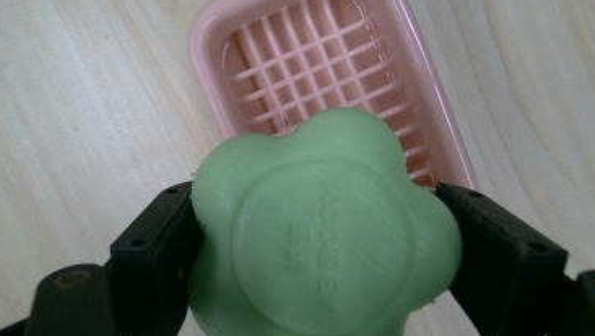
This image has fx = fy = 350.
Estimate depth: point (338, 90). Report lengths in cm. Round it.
15 cm
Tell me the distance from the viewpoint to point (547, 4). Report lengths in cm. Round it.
17 cm
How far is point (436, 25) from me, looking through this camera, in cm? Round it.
17 cm
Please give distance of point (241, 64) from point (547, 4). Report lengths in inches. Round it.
6 in
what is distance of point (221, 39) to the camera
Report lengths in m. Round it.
0.13 m
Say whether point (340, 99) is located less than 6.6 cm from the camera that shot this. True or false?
false
